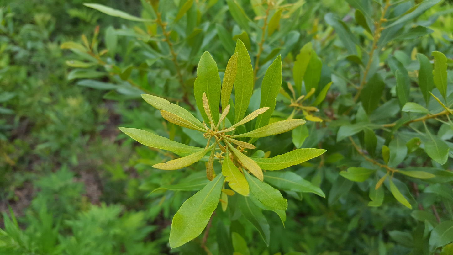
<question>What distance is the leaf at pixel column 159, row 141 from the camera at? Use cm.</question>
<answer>I'd say 20.4 centimeters.</answer>
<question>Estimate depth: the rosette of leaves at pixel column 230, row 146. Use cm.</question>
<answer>The depth is 20.6 centimeters.</answer>
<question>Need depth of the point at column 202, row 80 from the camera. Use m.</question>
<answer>The depth is 0.213 meters.</answer>
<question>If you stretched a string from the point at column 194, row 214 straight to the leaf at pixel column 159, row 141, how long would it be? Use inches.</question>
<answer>Around 2.1 inches, point to point.</answer>
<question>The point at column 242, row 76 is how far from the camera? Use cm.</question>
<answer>It's roughly 20.8 centimeters from the lens.</answer>
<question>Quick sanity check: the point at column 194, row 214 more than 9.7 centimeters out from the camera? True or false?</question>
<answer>true</answer>
